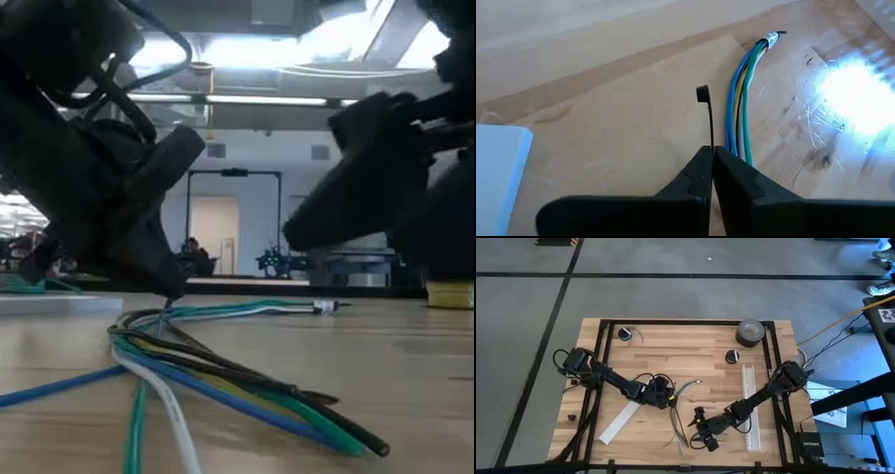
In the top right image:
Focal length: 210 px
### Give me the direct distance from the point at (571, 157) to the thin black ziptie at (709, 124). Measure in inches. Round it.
3 in

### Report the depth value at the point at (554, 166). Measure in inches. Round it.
4 in

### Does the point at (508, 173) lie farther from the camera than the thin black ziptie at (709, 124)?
no

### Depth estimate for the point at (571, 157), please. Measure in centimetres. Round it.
11 cm

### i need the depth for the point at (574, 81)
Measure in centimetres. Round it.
12 cm

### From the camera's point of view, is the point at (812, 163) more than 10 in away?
no

